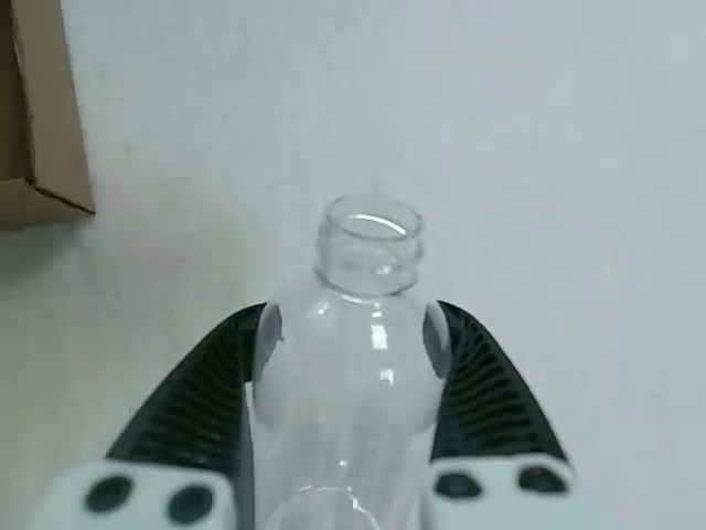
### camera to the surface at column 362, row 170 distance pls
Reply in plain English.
The surface at column 362, row 170 has a depth from the camera of 24 centimetres.

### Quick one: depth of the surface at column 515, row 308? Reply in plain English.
Relative to the camera, the surface at column 515, row 308 sits at a depth of 24 centimetres.

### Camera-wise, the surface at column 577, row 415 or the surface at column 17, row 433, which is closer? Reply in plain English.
Comparing the surface at column 577, row 415 with the surface at column 17, row 433, the nearer to the camera is the surface at column 17, row 433.

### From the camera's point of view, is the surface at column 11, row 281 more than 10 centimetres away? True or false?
True

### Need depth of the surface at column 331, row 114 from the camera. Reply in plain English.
The depth of the surface at column 331, row 114 is 24 centimetres.

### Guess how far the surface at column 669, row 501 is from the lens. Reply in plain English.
The z-distance from the camera to the surface at column 669, row 501 is 24 centimetres.

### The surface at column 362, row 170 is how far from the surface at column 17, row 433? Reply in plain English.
distance from the surface at column 17, row 433 to the surface at column 362, row 170 is roughly 18 centimetres

